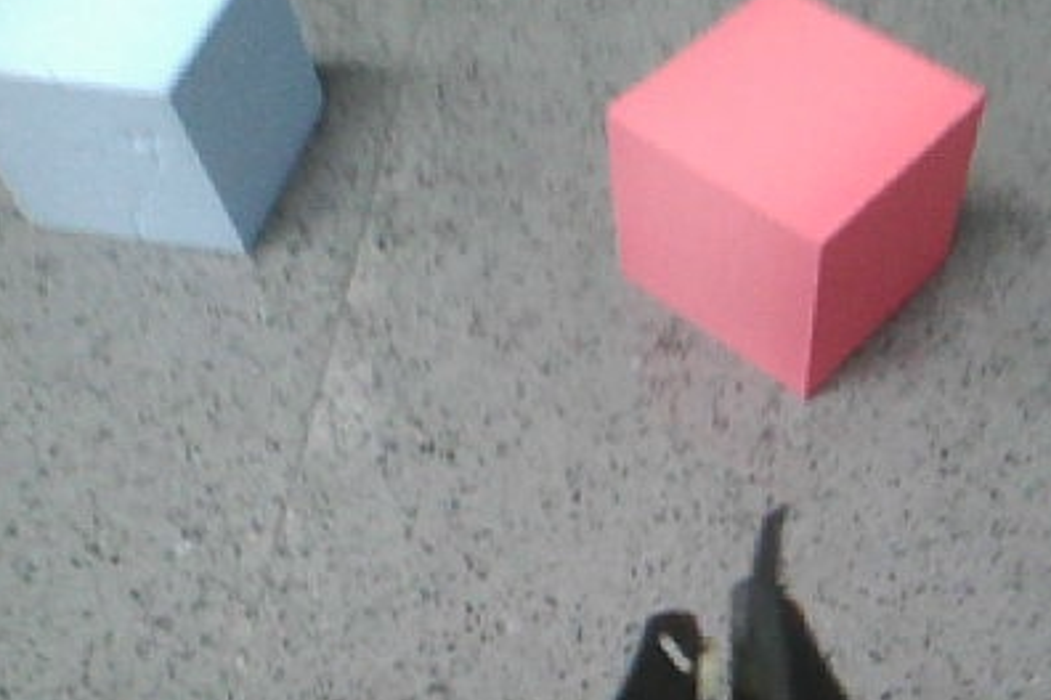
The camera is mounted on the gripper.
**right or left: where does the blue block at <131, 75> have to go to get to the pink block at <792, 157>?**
right

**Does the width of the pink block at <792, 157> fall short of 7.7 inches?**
yep

